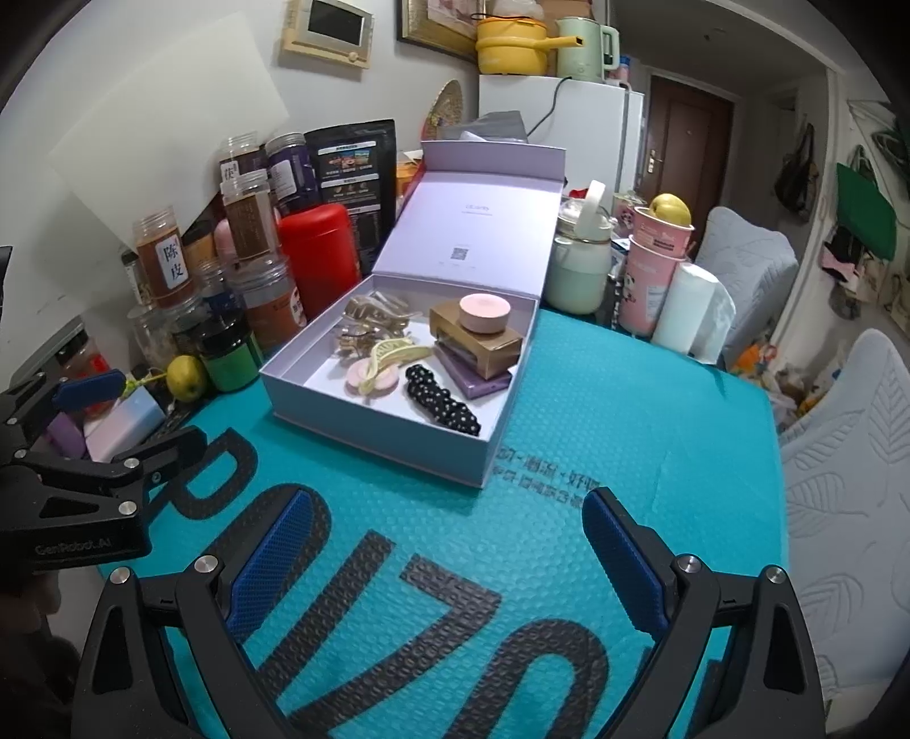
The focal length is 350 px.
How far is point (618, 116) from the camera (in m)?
0.686
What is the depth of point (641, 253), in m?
0.382
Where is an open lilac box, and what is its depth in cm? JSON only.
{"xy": [376, 424], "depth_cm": 26.9}
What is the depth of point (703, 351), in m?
0.381
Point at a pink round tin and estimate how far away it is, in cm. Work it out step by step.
Position in the image: (485, 313)
Endpoints: (459, 314), (509, 314)
Span in pixels = 509 − 459 = 50 px
True span ≈ 4.8 cm
Depth = focal length × true span / span in pixels = 350 × 4.8 / 50 = 33.6 cm
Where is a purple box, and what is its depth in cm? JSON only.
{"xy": [472, 378], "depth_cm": 34.2}
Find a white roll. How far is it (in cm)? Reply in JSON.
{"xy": [686, 313], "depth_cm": 37.2}
